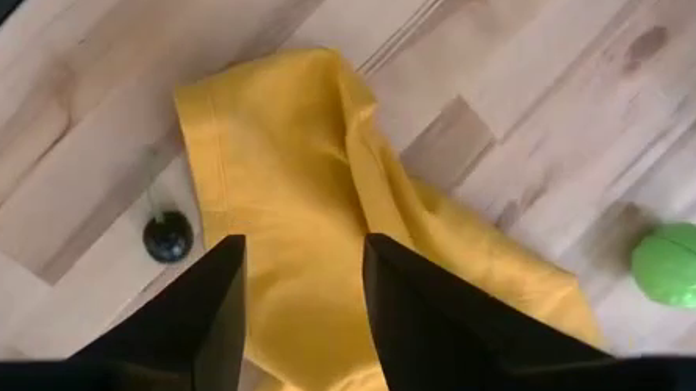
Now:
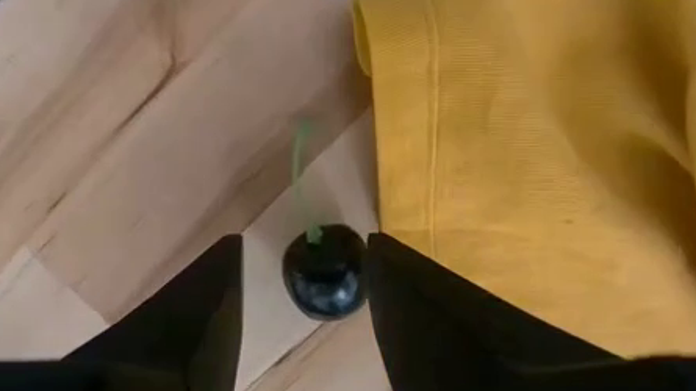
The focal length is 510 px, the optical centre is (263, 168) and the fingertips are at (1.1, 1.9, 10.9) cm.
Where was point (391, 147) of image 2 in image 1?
[200, 171]
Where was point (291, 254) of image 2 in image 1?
[147, 229]
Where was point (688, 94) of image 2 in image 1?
[346, 140]
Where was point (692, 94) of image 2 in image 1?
[347, 140]
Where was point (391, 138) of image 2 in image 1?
[199, 167]
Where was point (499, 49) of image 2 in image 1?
[254, 121]
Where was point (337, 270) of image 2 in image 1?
[173, 236]
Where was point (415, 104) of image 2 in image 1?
[210, 149]
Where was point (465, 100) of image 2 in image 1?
[236, 147]
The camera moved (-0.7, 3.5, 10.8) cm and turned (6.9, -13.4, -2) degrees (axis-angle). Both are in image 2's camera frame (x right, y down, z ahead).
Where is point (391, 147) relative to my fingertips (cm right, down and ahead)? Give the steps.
In image 1: (200, 171)
Lens distortion: small
With the camera's turn undone = (200, 171) rotated by (-6.9, 13.4, 2) degrees = (319, 233)
Shift in y = 233 - 147 = 86 px
Pixels from centre = 233 - 168 = 65 px
Depth = (focal length * move down - pixels from centre * move ahead) / shift = (510 * 3.5 - 65 * 10.8) / 86 = (1785 - 702) / 86 = 1083 / 86 = 12.6 cm
Right of the camera = (x - centre x) * depth / focal length = (391 - 263) * 12.6 / 510 = 3.2 cm
Down from the camera = (y - centre y) * depth / focal length = (147 - 168) * 12.6 / 510 = -0.5 cm
Offset = (right, down, depth) - fingertips = (3.2, -0.5, 12.6) - (1.1, 1.9, 10.9) = (2.1, -2.4, 1.7) cm
Would closing now pinch that exact spot? no
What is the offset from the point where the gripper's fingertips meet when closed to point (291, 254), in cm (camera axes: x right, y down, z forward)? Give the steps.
In image 1: (147, 229)
Lens distortion: small
With the camera's turn undone = (147, 229) rotated by (-6.9, 13.4, 2) degrees = (264, 288)
Shift in y = 288 - 254 = 34 px
Pixels from centre = 288 - 168 = 120 px
Depth = (focal length * move down - pixels from centre * move ahead) / shift = (510 * 3.5 - 120 * 10.8) / 34 = (1785 - 1296) / 34 = 489 / 34 = 14.4 cm
Right of the camera = (x - centre x) * depth / focal length = (291 - 263) * 14.4 / 510 = 0.8 cm
Down from the camera = (y - centre y) * depth / focal length = (254 - 168) * 14.4 / 510 = 2.4 cm
Offset = (right, down, depth) - fingertips = (0.8, 2.4, 14.4) - (1.1, 1.9, 10.9) = (-0.3, 0.5, 3.5) cm
Would closing now pinch that exact spot? no
